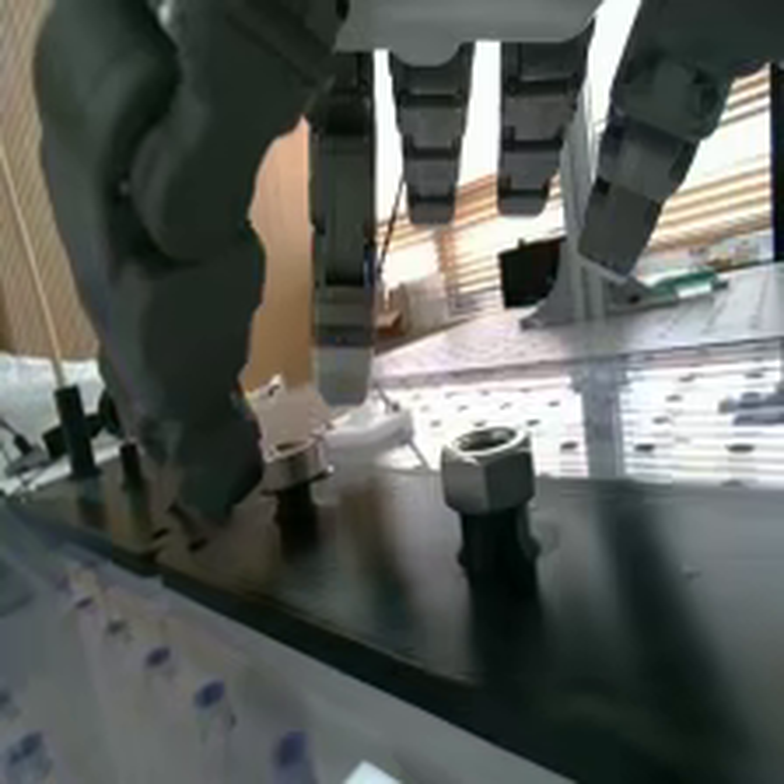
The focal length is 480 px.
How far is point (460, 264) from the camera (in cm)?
300.9
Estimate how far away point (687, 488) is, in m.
0.11
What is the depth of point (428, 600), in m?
0.09
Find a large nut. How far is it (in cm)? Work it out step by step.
Position in the image: (488, 470)
Edges: (442, 470), (530, 470)
Span in the image = 530 - 442 = 88 px
Actual span ≈ 1.7 cm
Distance from the camera = focal length · actual span / span in the image = 480 · 1.7 / 88 = 9.3 cm
